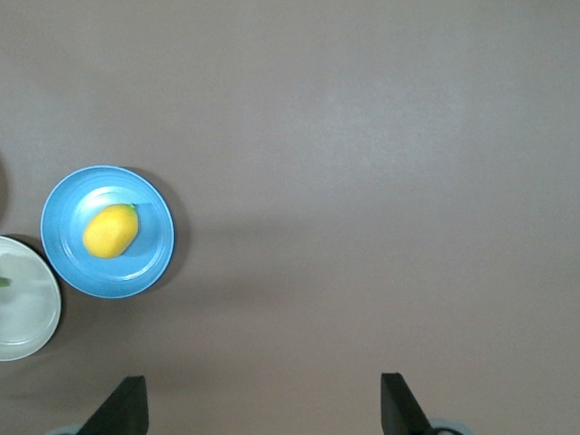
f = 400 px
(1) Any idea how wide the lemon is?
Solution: For the lemon, the width is 6 cm.
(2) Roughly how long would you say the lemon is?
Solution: The longest side of the lemon is approximately 8 cm.
